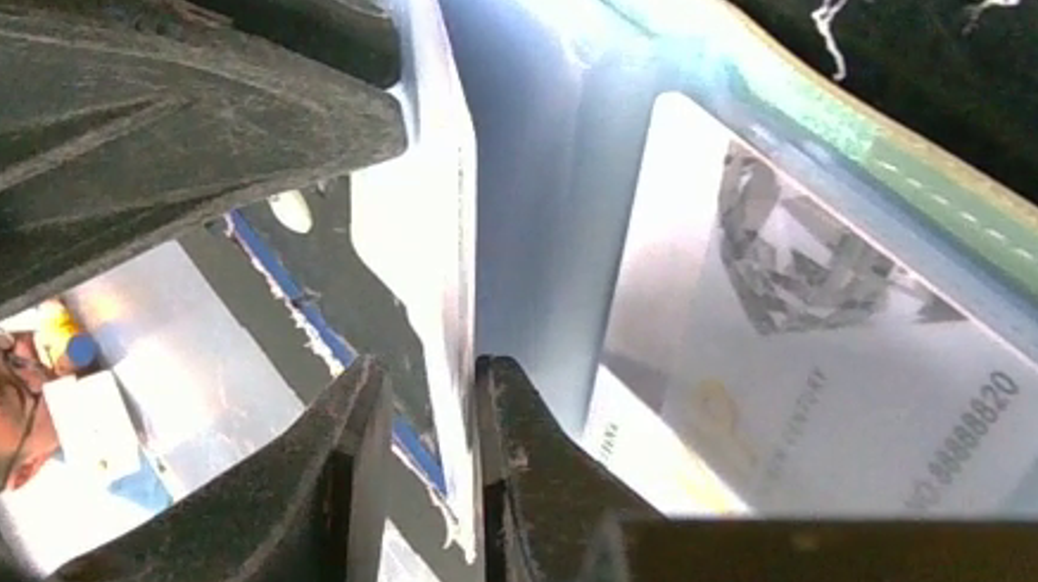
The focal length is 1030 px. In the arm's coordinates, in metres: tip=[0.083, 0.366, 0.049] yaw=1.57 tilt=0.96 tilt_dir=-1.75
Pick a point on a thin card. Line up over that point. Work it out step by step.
Thin card: at (858, 407)
Going straight down, the gripper lands at: (555, 304)
Error right in the image ≈ 0.051 m
Error up in the image ≈ 0.023 m, after correcting for the viewing angle (in raw pixels, the point is below the landing spot)
Image right, in the arm's axes = (cos(yaw), sin(yaw)) = (cos(1.57), sin(1.57)) = (0.001, 1.000)
Image up, in the arm's axes = (-sin(yaw), cos(yaw)) = (-1.000, 0.001)
Move = error right * image right + error up * image up = 0.051 * (0.001, 1.000) + 0.023 * (-1.000, 0.001) = (-0.023, 0.051) m
New position = tip + move = (0.083, 0.366) + (-0.023, 0.051) = (0.060, 0.417) m
Length of the move = sqrt((-0.023)^2 + 0.051^2) = 0.056 m
Lined up before moving (within 0.02 m)? 0.056 >= 0.02, so no
